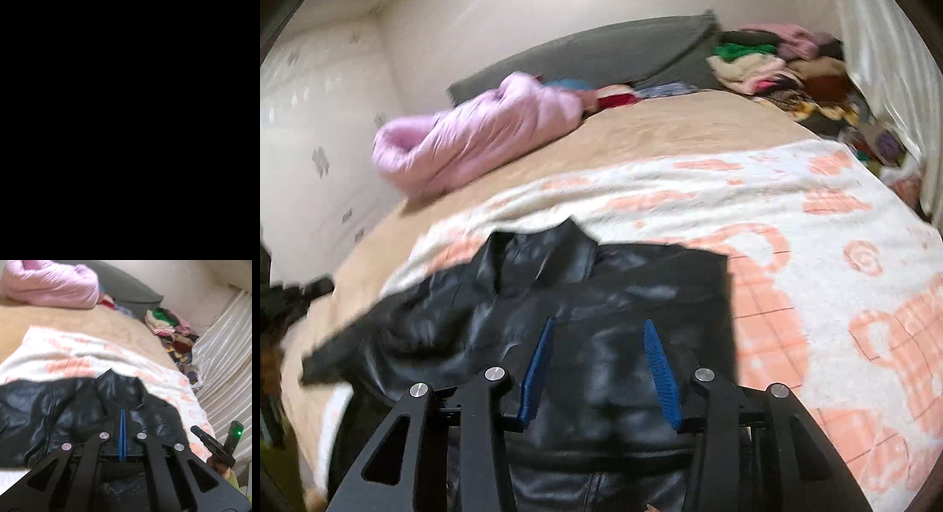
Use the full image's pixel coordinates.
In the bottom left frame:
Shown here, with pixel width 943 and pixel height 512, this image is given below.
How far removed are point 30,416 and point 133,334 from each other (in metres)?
0.95

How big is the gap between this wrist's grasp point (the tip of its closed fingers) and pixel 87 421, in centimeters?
14.3

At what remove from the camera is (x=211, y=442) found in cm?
20.3

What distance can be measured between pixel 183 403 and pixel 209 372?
1476mm

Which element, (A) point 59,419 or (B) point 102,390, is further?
(B) point 102,390

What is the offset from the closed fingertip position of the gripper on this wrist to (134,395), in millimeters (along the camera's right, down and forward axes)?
(31, -1, 248)

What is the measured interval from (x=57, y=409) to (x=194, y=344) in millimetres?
2153

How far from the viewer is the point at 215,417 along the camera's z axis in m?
1.37

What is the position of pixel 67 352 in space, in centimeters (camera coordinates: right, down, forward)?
(-18.2, -10.6, 32.9)

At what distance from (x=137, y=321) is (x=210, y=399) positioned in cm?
157.9

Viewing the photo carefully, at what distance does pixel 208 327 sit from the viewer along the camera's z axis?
5.379ft

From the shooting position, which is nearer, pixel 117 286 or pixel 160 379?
pixel 160 379

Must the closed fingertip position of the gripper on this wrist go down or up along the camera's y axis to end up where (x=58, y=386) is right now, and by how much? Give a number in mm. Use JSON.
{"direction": "up", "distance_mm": 31}

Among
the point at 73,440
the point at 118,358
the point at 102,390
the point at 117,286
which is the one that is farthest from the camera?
the point at 117,286

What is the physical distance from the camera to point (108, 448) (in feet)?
0.24

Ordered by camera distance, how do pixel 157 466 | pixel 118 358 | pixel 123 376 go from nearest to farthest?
pixel 157 466 → pixel 123 376 → pixel 118 358

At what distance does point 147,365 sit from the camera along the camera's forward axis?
2.040ft

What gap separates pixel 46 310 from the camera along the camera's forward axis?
18.05 inches

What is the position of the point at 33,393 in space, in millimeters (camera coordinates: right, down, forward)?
(-181, 15, 184)

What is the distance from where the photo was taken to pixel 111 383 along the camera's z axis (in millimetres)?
335

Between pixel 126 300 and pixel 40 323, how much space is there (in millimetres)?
1563

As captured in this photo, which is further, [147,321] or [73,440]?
[147,321]

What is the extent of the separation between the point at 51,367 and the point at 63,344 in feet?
0.40

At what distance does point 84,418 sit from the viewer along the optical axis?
0.24 m

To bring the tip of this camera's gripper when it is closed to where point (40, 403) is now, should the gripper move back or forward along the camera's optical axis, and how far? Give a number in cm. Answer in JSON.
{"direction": "forward", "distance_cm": 5.1}

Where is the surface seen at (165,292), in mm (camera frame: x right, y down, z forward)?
(744, -1694, 1600)

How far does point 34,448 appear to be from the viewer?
0.423 ft
